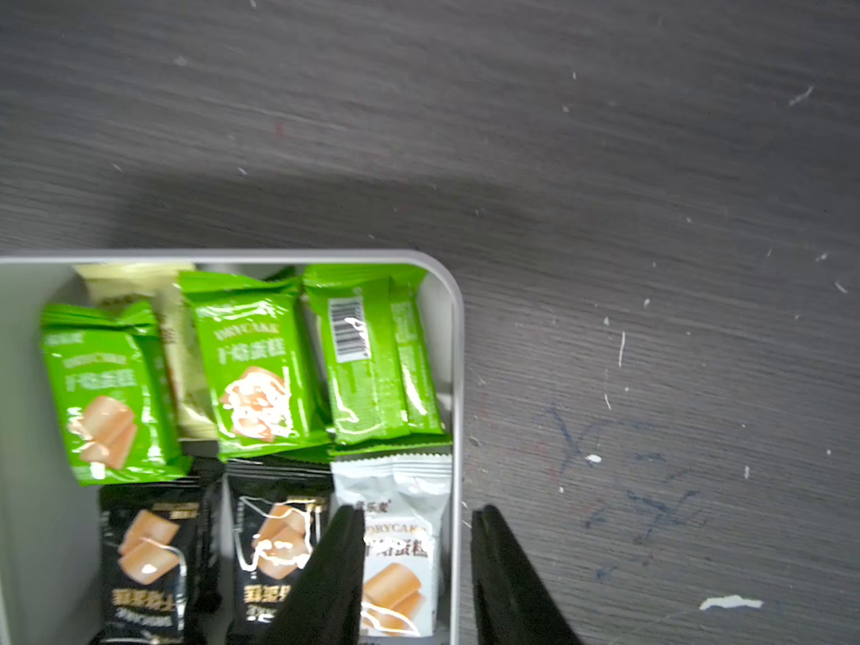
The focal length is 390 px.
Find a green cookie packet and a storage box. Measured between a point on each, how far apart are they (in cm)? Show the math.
Green cookie packet: at (102, 351), depth ≈ 15.9 cm
Storage box: at (37, 514), depth ≈ 15.6 cm
Gap across the image ≈ 6.6 cm
Depth gap = 15.9 - 15.6 = 0.3 cm
Straight-line distance = √(gap across the image² + depth gap²) = √(6.6² + 0.3²) = 6.6 cm
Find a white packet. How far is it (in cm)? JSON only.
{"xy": [400, 488], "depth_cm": 16.9}
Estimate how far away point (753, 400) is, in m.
0.197
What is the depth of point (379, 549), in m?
0.167
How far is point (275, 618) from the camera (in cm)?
7.0
